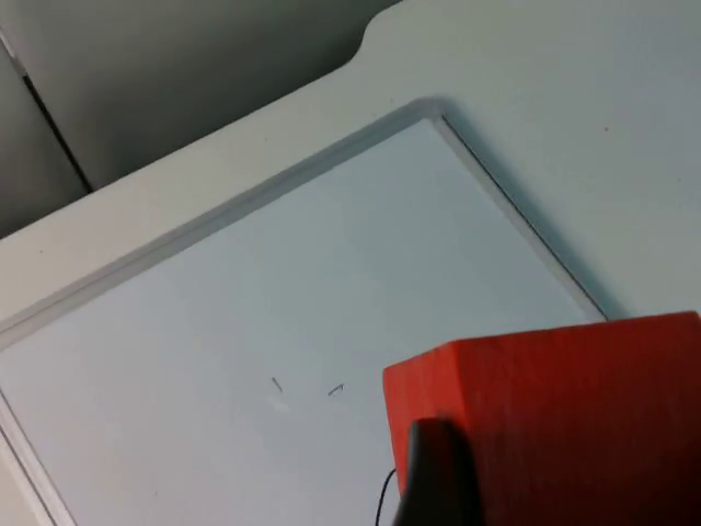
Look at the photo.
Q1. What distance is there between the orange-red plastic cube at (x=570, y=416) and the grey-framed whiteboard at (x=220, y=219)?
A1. 39.8 centimetres.

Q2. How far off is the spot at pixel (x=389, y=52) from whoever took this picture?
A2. 55.8 centimetres.

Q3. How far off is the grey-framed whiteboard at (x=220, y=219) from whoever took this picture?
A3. 48.5 centimetres.

